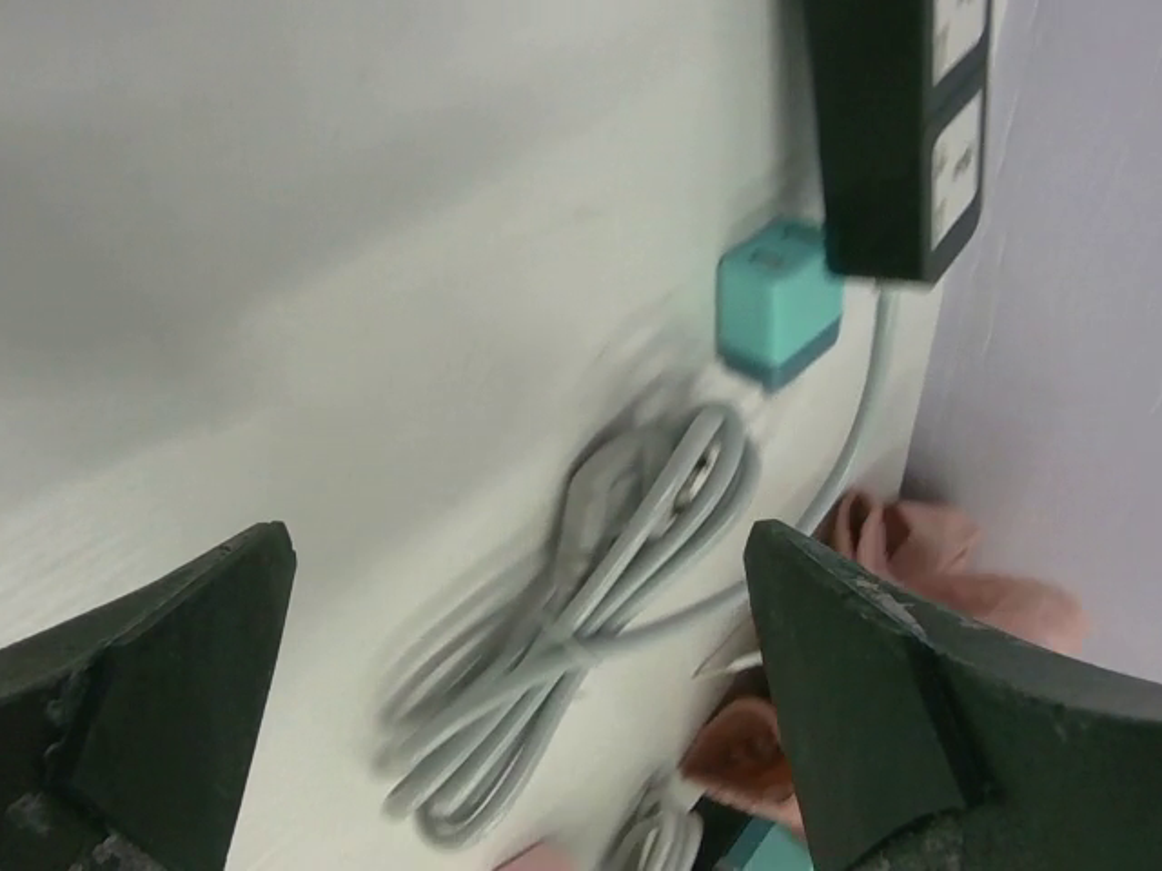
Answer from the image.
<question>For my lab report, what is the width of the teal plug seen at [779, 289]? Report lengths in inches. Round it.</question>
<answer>2 inches</answer>
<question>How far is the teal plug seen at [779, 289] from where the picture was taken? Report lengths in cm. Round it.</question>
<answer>25 centimeters</answer>
